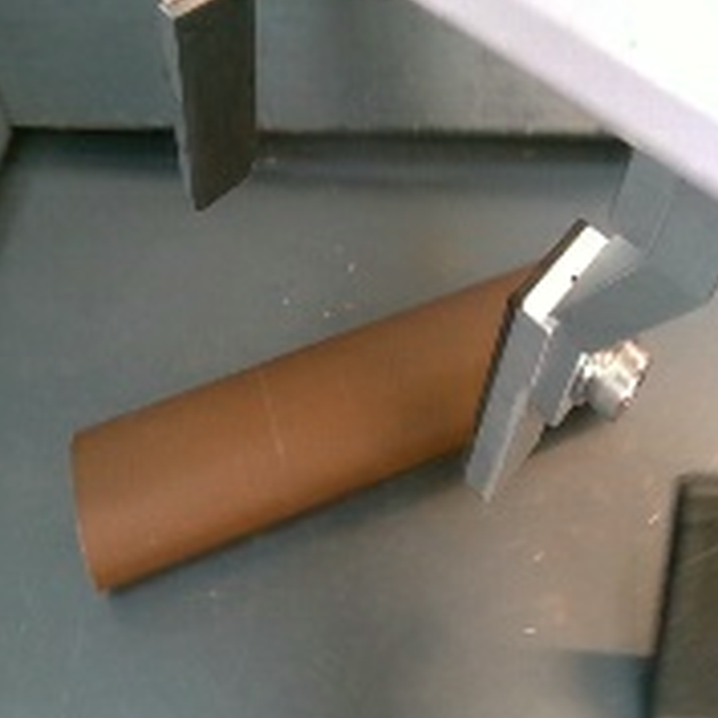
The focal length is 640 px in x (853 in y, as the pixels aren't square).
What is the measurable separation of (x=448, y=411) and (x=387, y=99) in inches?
4.14

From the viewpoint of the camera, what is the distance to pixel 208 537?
0.153 meters

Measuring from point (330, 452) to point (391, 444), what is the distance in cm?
1.6

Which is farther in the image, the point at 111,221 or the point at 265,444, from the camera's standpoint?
the point at 111,221

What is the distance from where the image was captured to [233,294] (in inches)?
8.23

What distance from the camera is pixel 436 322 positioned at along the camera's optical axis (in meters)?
0.173

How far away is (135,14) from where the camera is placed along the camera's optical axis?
232 mm

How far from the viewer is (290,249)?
8.66 inches

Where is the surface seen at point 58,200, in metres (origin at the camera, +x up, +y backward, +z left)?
(0.044, -0.230, 0.111)

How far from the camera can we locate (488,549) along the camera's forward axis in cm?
16.8

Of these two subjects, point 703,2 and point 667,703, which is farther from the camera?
point 667,703

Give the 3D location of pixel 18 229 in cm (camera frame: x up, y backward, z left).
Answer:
(3.6, -22.2, 12.3)

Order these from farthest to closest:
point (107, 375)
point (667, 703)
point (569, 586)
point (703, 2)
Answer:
point (107, 375) → point (569, 586) → point (667, 703) → point (703, 2)

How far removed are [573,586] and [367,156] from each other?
13.8 cm

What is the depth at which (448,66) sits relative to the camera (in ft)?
0.764

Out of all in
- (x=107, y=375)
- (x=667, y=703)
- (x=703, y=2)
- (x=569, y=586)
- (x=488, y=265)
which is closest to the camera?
(x=703, y=2)

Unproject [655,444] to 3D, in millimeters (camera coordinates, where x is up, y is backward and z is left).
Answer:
(-18, -186, -83)

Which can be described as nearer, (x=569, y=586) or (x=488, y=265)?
(x=569, y=586)

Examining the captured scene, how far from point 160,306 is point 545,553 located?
0.429 feet

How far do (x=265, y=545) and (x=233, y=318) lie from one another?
63mm

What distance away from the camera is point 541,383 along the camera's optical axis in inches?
4.70

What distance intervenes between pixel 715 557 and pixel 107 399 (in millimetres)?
161

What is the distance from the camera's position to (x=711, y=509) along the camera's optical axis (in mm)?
135
